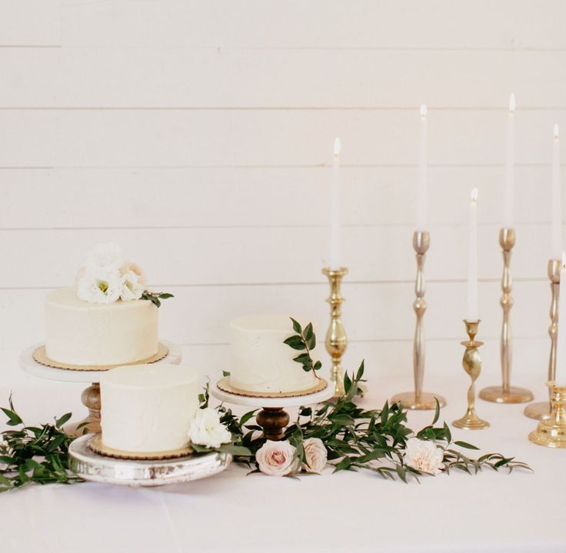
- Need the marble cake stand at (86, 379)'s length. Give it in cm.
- 27.1 centimetres.
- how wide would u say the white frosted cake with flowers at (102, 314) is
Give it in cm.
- 20.1 centimetres.
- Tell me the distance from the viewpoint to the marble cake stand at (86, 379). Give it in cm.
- 197.4 centimetres.
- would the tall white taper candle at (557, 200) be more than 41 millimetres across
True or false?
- False.
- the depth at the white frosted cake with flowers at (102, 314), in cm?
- 200.6 centimetres.
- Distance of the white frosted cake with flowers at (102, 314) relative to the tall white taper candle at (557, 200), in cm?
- 90.7 centimetres.
